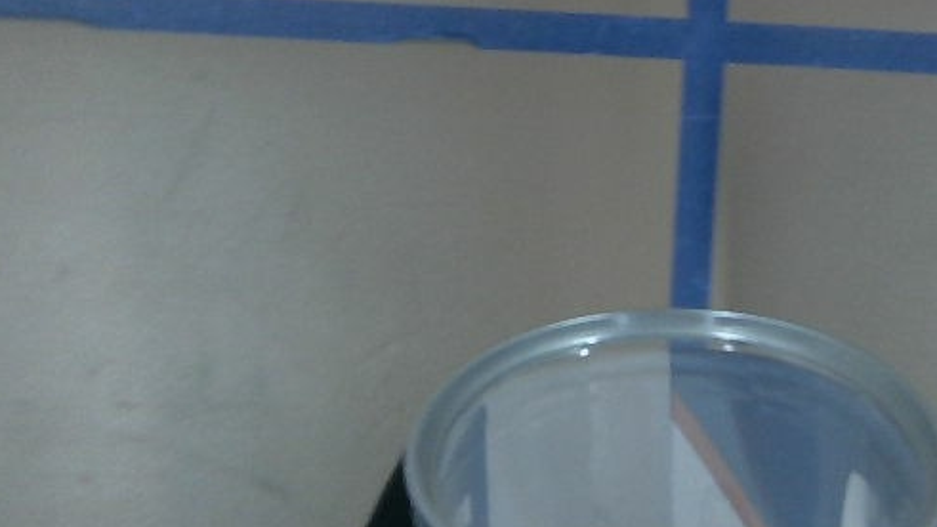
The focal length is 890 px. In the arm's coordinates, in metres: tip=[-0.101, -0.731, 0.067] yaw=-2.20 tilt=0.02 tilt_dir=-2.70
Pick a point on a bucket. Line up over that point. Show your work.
Bucket: pixel (600, 453)
Spot straight below the gripper: (650, 418)
Gap right in the picture ≈ -0.011 m
Gap up in the picture ≈ -0.005 m
Picture right, in the arm's axes = (cos(yaw), sin(yaw)) = (cos(-2.20), sin(-2.20)) = (-0.589, -0.808)
Picture up, in the arm's axes = (-sin(yaw), cos(yaw)) = (0.808, -0.589)
Move = gap right × picture right + gap up × picture up = -0.011 × (-0.589, -0.808) + (-0.005) × (0.808, -0.589) = (0.002, 0.012) m
Target = tip + move = (-0.101, -0.731) + (0.002, 0.012) = (-0.099, -0.719) m
Length of the move = √(0.002² + 0.012²) = 0.012 m
Lined up to begin with (within 0.02 m)? 0.012 < 0.02, so yes
